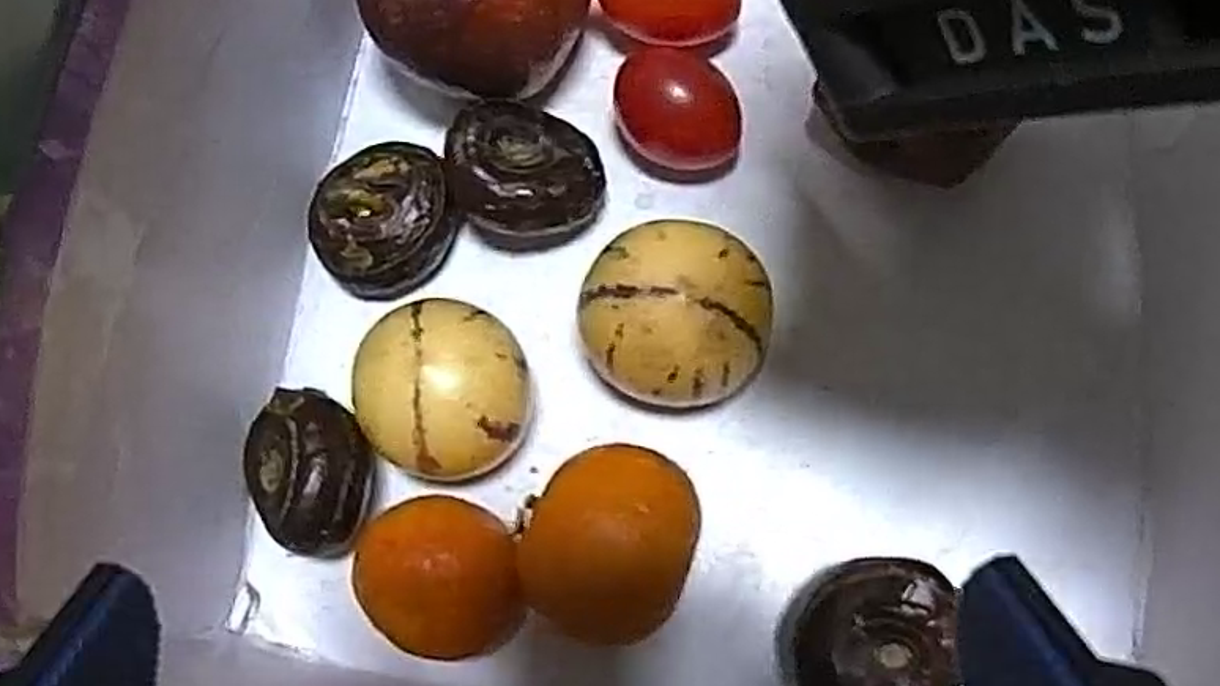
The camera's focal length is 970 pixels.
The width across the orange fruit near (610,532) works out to 4.0 centimeters.
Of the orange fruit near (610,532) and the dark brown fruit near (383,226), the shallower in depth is the orange fruit.
